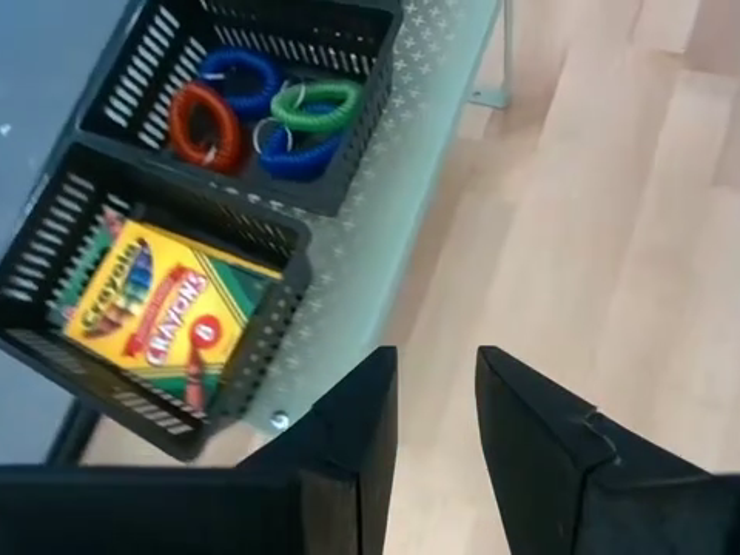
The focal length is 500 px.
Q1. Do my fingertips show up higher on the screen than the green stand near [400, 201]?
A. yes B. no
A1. B

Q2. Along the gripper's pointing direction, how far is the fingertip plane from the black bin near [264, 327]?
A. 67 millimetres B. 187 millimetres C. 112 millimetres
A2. C

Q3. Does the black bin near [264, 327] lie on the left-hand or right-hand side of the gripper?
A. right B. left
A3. B

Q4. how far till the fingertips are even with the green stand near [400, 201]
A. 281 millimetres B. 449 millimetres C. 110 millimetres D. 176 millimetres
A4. D

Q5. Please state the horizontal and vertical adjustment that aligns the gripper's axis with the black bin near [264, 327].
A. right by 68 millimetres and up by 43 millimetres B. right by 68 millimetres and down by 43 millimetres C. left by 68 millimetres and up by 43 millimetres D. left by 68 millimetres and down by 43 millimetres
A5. D

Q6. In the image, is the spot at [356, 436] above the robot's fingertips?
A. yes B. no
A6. B

